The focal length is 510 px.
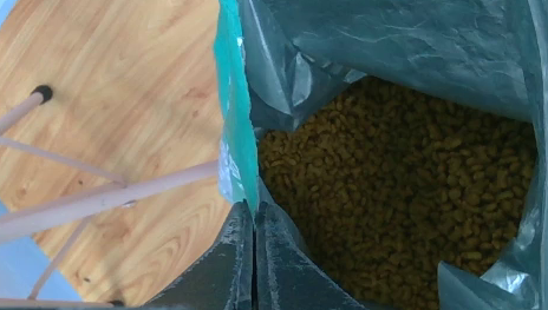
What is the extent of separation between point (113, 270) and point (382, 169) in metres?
0.390

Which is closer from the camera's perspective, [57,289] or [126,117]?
[126,117]

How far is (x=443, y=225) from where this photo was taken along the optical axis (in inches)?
11.46

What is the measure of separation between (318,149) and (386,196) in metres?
0.056

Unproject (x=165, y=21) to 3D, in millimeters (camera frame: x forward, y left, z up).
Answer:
(528, 113, 139)

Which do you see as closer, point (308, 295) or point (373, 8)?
point (308, 295)

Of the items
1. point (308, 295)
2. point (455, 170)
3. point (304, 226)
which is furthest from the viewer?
point (304, 226)

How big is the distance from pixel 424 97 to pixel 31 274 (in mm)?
533

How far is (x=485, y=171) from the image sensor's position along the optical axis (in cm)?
28.0

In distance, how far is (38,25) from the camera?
0.579m

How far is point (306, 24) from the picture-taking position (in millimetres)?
205

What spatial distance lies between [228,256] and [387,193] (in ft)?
0.767

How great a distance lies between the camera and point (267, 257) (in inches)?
3.99

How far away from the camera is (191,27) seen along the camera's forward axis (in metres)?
0.521

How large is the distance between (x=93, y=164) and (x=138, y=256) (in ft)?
0.385

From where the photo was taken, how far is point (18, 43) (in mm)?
591

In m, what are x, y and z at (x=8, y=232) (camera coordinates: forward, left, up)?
(0.334, 0.177, -0.052)

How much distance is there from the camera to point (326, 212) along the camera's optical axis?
1.160ft

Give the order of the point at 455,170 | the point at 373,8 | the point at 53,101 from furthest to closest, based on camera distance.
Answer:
1. the point at 53,101
2. the point at 455,170
3. the point at 373,8

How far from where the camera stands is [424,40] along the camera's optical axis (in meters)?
0.204

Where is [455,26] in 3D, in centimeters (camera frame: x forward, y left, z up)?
(19.0, -6.7, 4.8)

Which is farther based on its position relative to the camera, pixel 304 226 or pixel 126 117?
pixel 126 117

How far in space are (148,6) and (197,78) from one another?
3.72 inches
